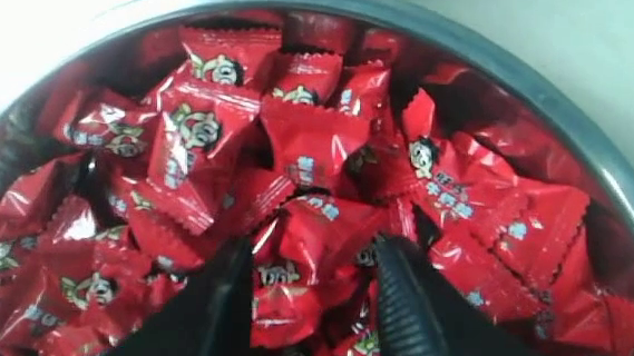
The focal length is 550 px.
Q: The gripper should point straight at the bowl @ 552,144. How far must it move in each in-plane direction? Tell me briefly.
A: 6.0cm to the right and 1.9cm up, then it's aligned.
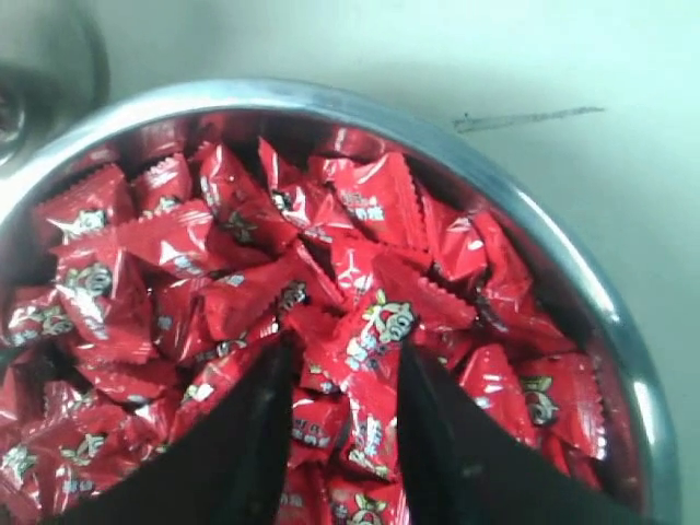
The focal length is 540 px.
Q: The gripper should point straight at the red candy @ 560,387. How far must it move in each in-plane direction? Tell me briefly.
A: 5.9cm to the right and 1.9cm down, then it's aligned.
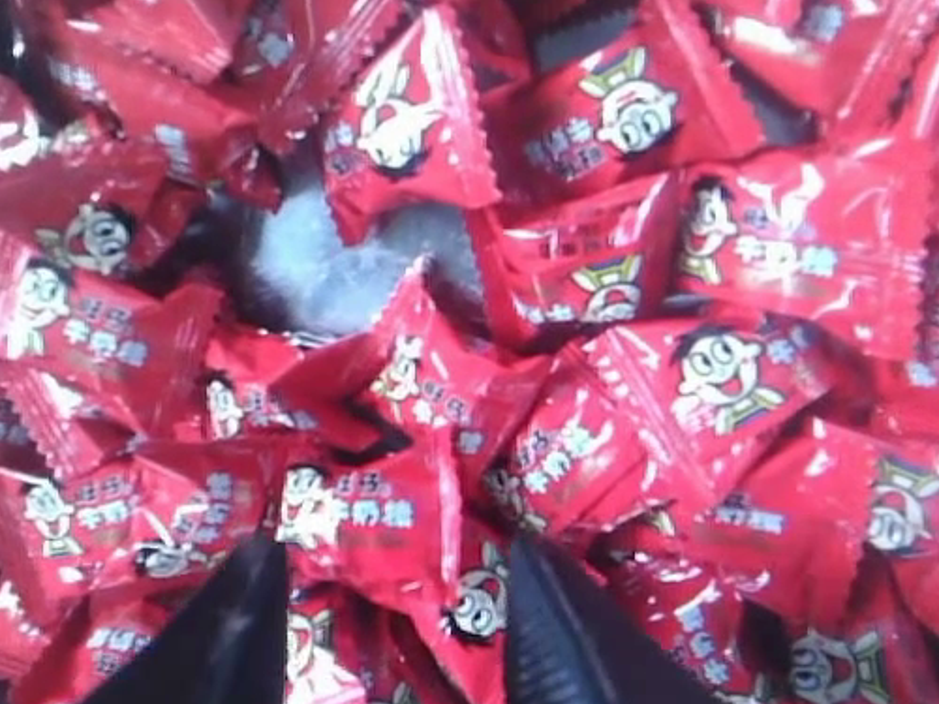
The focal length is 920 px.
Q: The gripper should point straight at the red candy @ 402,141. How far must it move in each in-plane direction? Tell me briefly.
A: 0.1cm to the right and 5.2cm up, then it's aligned.
